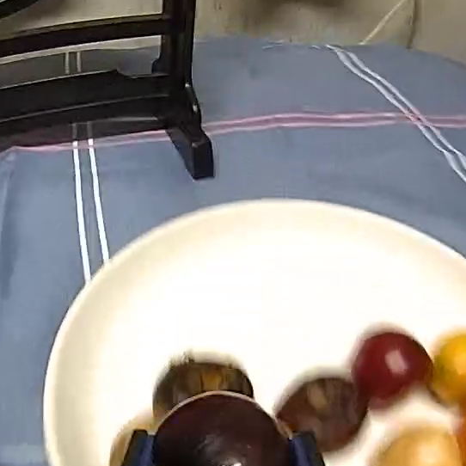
56 mm of clearance, enough for the tomato at (x=389, y=363)?

Yes.

what's the real distance the tomato at (x=389, y=363) to the white round plate at (x=279, y=289)
Report lengths in millimeters.

Measured in 3D, the distance from the tomato at (x=389, y=363) to the white round plate at (x=279, y=289) is 87 mm.

